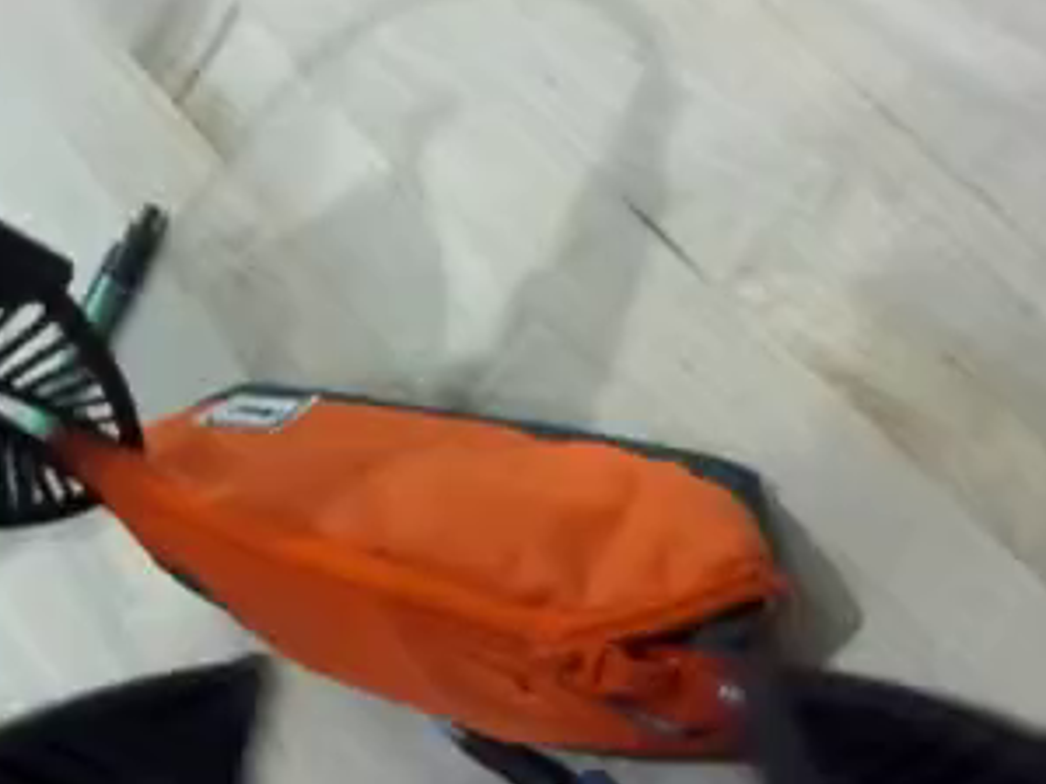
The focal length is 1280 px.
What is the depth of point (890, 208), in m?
0.353
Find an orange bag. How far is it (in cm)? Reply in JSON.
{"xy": [498, 568], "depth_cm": 30.7}
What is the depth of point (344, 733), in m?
0.429
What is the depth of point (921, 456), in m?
0.340
